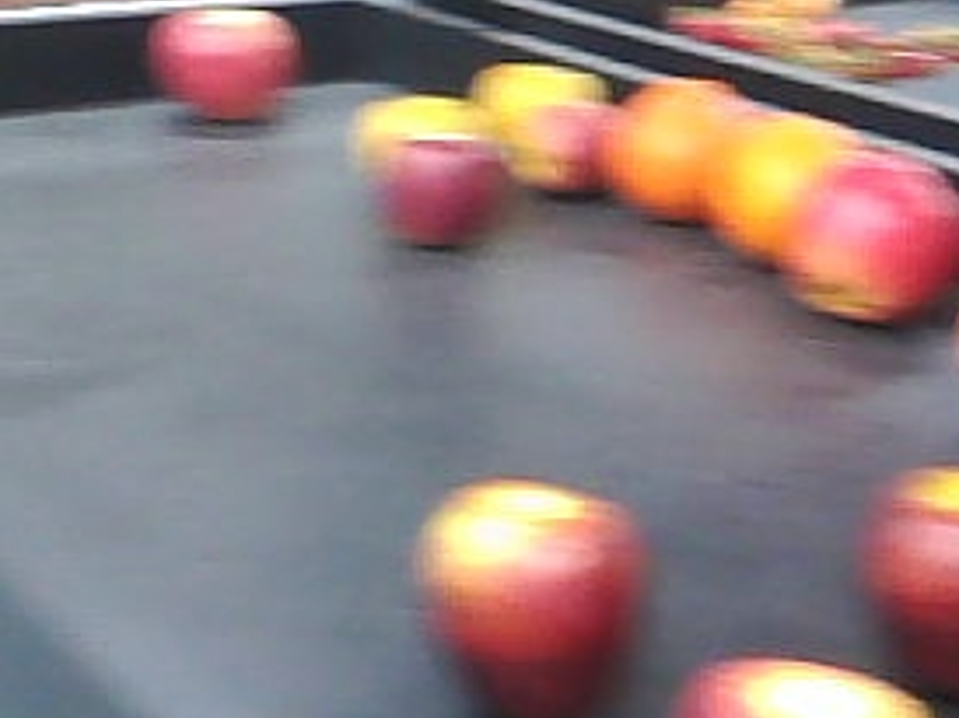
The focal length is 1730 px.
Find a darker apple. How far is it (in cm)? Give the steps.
Pixel: (225, 61)
Edge pixels: (225, 8), (225, 120)
Size in the image = 120 - 8 = 112 px
True size ≈ 8.6 cm
Distance = focal length × true size / size in the image = 1730 × 8.6 / 112 = 132.8 cm
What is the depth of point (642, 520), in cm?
76.3
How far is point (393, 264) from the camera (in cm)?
108.6
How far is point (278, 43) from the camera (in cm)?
138.2
